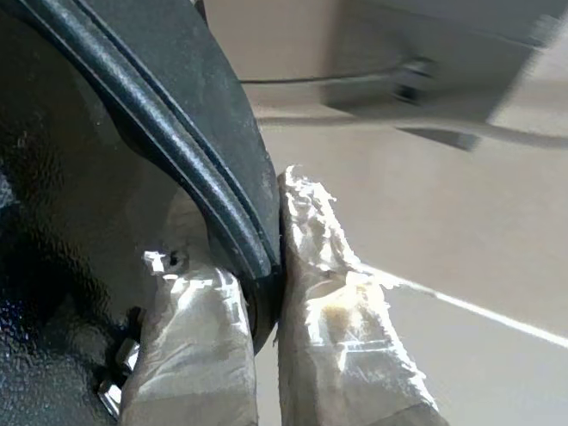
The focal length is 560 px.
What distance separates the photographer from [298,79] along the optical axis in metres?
0.355

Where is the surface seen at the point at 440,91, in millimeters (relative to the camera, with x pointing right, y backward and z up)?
(86, -329, 68)

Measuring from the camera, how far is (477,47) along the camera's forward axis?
295 millimetres

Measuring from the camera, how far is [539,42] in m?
0.281

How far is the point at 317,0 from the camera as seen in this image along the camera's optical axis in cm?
30.0

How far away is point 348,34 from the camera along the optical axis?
0.314 metres

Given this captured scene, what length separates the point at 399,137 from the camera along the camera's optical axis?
0.373 m

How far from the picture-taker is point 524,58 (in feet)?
0.951

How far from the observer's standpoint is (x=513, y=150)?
13.59 inches

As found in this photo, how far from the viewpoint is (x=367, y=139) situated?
1.262 feet
